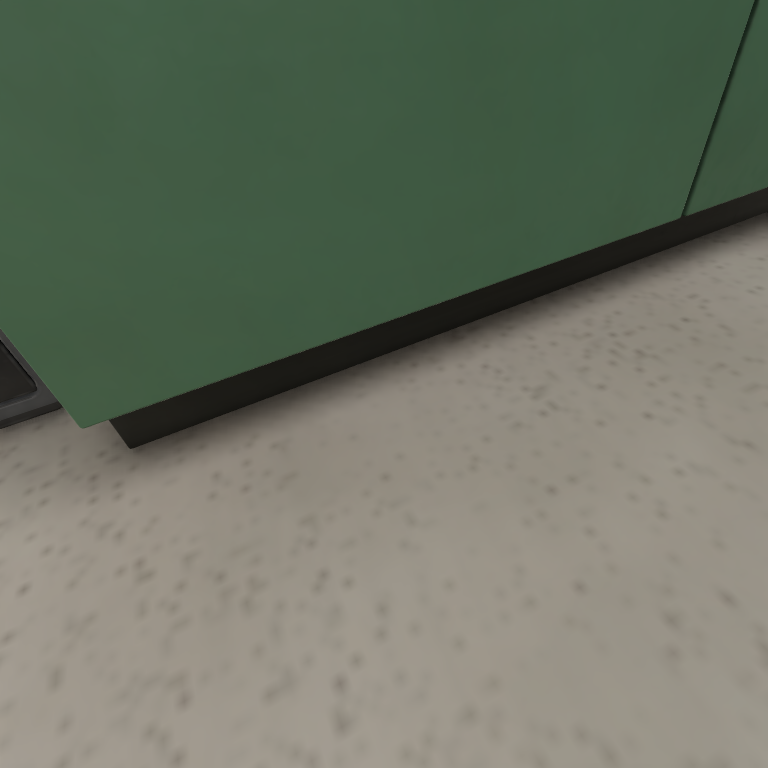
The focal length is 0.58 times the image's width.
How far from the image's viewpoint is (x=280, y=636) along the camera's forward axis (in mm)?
327

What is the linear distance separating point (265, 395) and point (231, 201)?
0.24 m

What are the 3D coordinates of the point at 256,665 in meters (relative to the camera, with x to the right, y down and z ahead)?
(-0.087, 0.192, 0.314)

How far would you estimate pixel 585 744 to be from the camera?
267mm

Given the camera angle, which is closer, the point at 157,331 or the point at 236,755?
the point at 236,755

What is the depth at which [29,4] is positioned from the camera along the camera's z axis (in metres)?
0.22

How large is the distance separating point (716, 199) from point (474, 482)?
0.45 m

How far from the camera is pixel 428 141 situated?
348 mm

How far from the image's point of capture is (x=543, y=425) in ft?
1.46

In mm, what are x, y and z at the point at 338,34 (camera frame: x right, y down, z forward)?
(-28, -215, 284)

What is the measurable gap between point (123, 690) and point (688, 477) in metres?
0.46

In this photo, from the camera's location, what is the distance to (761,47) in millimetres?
432

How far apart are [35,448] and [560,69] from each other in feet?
2.01

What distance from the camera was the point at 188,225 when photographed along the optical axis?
31.0 cm

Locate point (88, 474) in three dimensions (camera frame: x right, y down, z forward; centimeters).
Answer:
(-29.2, 9.0, 45.7)

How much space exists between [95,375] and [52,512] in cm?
17.6

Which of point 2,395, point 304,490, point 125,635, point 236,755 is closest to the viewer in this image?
point 236,755

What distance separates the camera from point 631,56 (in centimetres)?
37.9

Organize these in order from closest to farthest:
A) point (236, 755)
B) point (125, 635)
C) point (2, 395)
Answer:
point (236, 755) → point (125, 635) → point (2, 395)

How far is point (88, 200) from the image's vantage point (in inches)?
10.96

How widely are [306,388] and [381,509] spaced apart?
0.18 meters

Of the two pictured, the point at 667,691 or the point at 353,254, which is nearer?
the point at 667,691

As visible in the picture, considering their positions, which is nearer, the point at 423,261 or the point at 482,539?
the point at 482,539
